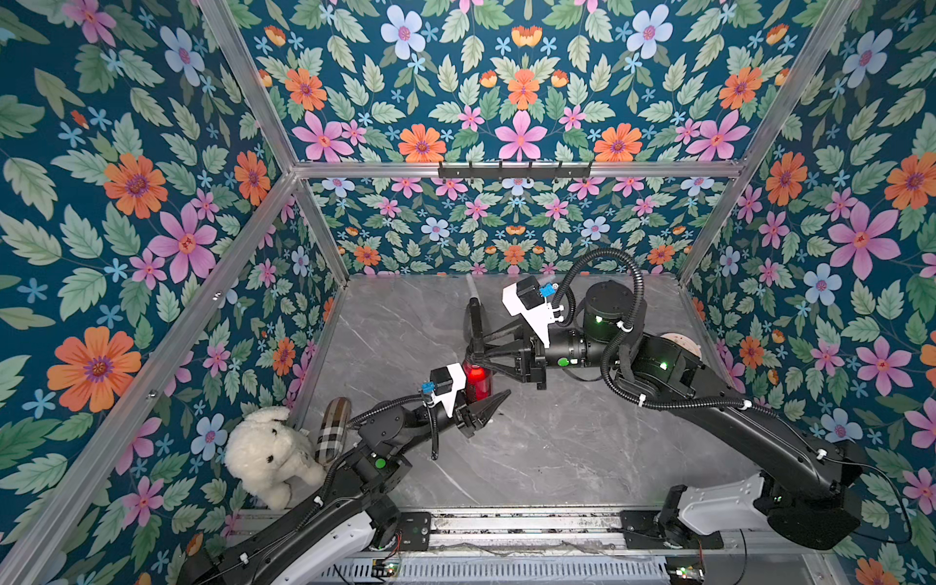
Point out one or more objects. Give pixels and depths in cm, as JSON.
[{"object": "black hook rail", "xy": [470, 173], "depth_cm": 93.0}, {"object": "plaid cylinder pouch", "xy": [329, 446], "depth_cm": 83.5}, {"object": "white plush dog", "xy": [265, 454], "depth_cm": 67.7}]
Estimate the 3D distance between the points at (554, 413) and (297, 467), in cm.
60.3
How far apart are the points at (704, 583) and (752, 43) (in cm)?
110.3
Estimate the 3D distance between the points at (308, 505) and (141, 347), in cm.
38.3
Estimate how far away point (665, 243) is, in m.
1.166
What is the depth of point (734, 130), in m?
0.886
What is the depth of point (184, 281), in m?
0.652
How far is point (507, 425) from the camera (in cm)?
90.9
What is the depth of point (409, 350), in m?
1.053
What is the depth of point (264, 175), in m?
0.869
